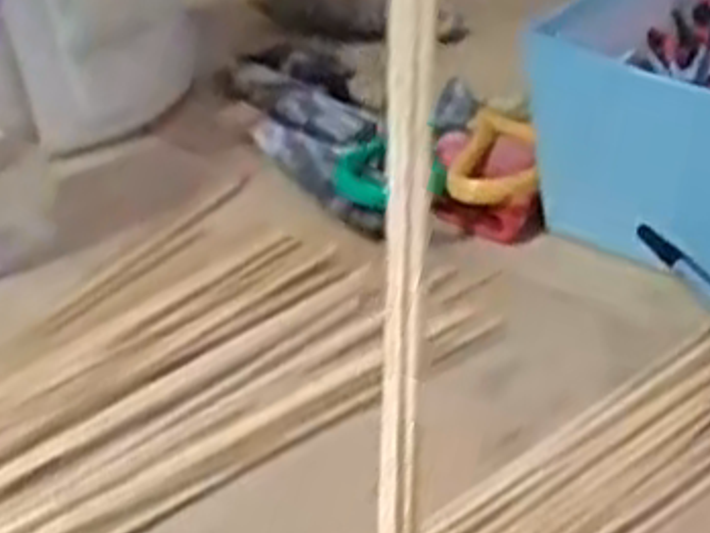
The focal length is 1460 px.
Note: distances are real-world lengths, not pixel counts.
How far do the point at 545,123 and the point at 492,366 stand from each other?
0.364 feet

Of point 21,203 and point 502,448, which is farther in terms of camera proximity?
point 21,203

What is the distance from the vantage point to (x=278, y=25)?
0.89 m

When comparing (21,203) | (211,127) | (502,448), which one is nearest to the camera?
(502,448)

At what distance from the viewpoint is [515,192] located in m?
0.65

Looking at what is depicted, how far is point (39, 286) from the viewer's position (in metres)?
0.72

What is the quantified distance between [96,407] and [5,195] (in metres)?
0.18

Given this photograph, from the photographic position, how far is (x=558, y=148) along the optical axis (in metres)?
0.61

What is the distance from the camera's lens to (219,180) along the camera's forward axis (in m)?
0.77

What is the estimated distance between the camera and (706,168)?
0.57 m

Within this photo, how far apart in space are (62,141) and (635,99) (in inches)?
14.49

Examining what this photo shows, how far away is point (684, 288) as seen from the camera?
590mm

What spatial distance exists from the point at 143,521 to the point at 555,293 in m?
0.20

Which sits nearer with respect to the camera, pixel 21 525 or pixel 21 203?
pixel 21 525

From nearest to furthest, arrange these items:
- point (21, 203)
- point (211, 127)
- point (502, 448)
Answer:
point (502, 448) → point (21, 203) → point (211, 127)

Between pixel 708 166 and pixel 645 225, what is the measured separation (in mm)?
47

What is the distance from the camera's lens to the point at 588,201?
625mm

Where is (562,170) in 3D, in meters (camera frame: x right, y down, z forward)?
(0.089, -0.041, 0.621)

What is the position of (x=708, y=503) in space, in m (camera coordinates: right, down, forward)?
(0.119, 0.080, 0.488)

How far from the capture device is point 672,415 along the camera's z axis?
521mm

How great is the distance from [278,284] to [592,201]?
0.14 meters

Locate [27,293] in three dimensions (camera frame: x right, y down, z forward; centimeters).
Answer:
(-15.5, 1.2, 72.5)
